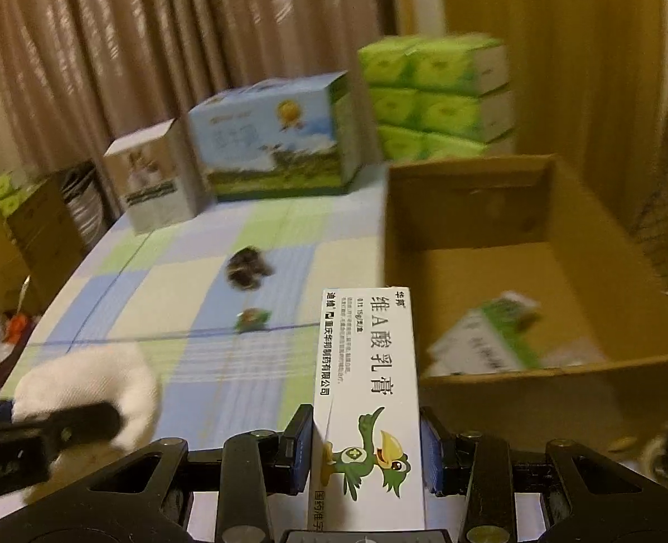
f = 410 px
[request] What is the depth value of point [393, 129]? No need to be exact.
[reply] The scene depth at point [393, 129] is 757 mm.
[request] Less than 3000 mm from the camera: is that where point [140, 117] is?
[reply] Yep.
[request] Is point [165, 59] nearer than 600 mm to the camera or not?
[reply] Nope.
[request] Could you estimate how far point [470, 379] is from the camera? No need to be exact.
[reply] Along the camera's viewing axis, point [470, 379] is 212 mm out.
[request] I want to know how far point [439, 397] is from the camera. No need to be exact.
[reply] From the look of it, point [439, 397] is 221 mm from the camera.
[request] I'm trying to figure out if point [311, 250] or point [521, 194] is closer to the camera. Which?
[reply] In the comparison between point [311, 250] and point [521, 194], the closer to the camera is point [521, 194].
[request] need distance point [521, 194] to point [393, 129]
No need to be exact.
[reply] The straight-line distance between point [521, 194] and point [393, 129] is 351 mm.
